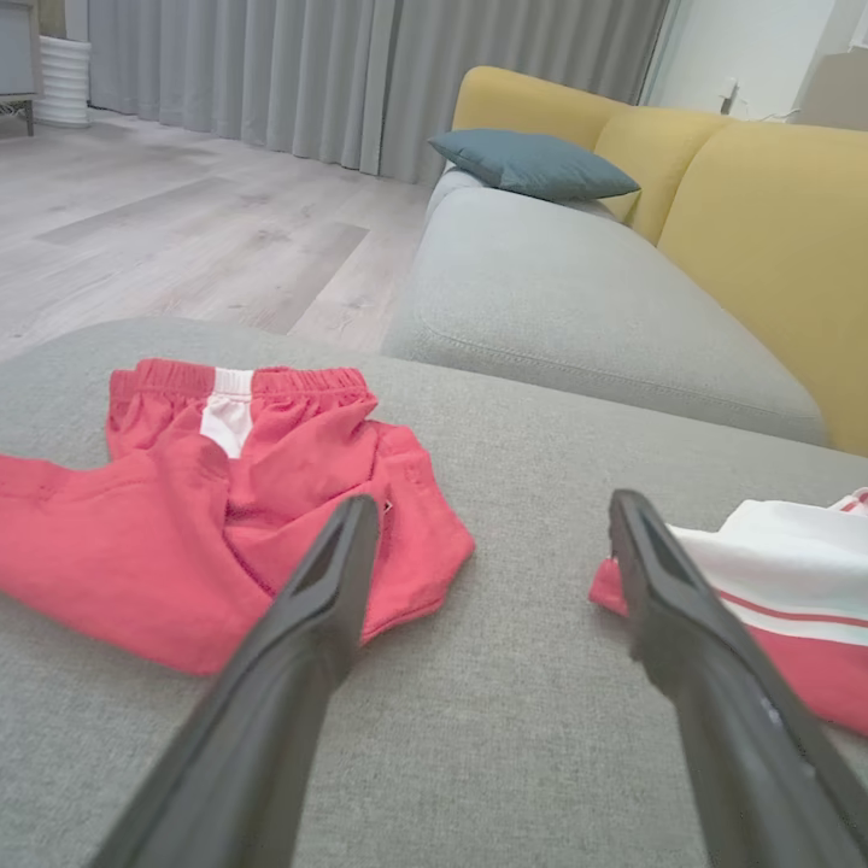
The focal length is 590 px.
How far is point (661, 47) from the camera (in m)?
2.998
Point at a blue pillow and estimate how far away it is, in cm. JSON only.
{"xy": [532, 164], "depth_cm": 160.0}
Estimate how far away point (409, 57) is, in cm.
318.6
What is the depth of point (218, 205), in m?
2.094
